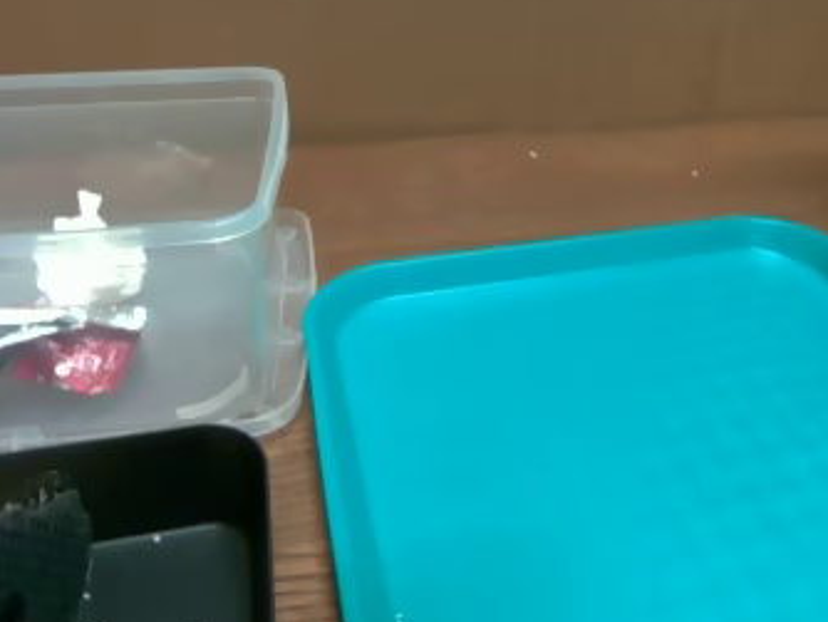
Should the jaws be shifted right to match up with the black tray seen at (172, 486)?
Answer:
no
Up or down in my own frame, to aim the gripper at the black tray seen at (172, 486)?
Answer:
Down.
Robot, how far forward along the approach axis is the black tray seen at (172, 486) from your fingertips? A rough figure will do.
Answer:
Roughly 15 cm.
